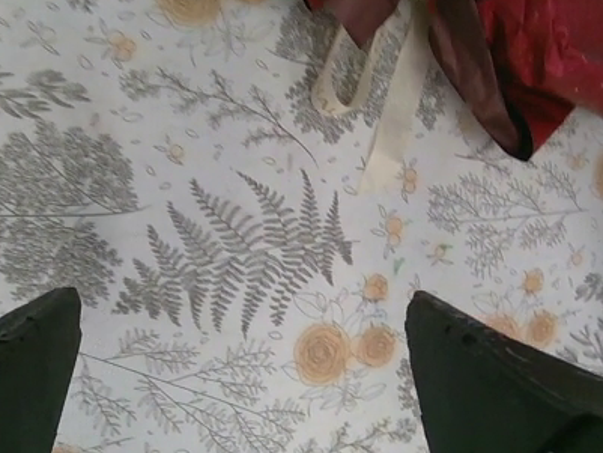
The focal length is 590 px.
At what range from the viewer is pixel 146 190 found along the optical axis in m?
0.331

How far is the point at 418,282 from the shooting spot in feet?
1.360

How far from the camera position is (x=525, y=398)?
8.8 centimetres

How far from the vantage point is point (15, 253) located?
301 mm

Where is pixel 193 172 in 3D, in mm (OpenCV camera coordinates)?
(-64, -32, 343)

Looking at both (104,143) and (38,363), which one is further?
(104,143)

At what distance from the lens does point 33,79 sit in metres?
0.303

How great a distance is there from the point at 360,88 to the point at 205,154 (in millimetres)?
115

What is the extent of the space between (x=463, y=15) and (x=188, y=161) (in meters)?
0.189

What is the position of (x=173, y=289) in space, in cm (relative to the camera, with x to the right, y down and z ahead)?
(-7.5, 3.7, 34.0)

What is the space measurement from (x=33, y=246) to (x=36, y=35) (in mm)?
114

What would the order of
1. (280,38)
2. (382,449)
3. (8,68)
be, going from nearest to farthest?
(8,68)
(280,38)
(382,449)

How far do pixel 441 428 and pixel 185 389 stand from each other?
247mm

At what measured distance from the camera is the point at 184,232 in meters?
0.341

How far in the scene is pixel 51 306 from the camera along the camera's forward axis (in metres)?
0.123

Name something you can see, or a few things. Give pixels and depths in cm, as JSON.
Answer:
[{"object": "cream ribbon", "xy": [403, 83], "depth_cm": 40.4}]

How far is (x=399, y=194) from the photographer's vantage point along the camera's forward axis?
1.330 ft

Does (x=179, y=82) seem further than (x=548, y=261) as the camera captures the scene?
No
